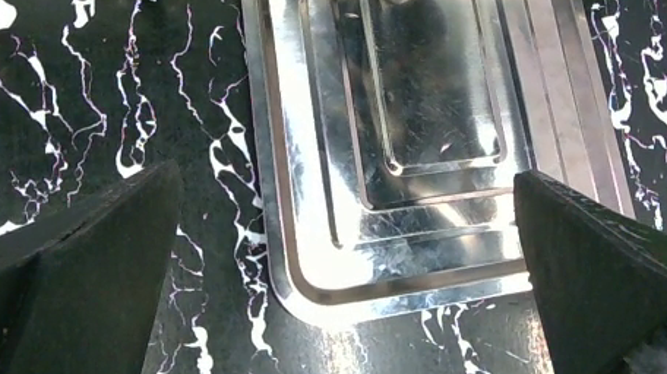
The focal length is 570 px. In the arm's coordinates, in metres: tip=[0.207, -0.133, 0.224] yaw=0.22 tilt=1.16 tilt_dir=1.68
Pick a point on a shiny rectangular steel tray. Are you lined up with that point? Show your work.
Shiny rectangular steel tray: at (408, 89)
Going straight down, the gripper lands at: (270, 234)
Offset right in the picture ≈ 0.091 m
Offset up in the picture ≈ 0.102 m
Picture right, in the arm's axes = (cos(yaw), sin(yaw)) = (cos(0.22), sin(0.22)) = (0.976, 0.218)
Picture up, in the arm's axes = (-sin(yaw), cos(yaw)) = (-0.218, 0.976)
Move = offset right × picture right + offset up × picture up = 0.091 × (0.976, 0.218) + 0.102 × (-0.218, 0.976) = (0.067, 0.119) m
Target = tip + move = (0.207, -0.133) + (0.067, 0.119) = (0.274, -0.014) m
Length of the move = √(0.067² + 0.119²) = 0.137 m
Lined up (within 0.02 m)? 0.137 ≥ 0.02, so no
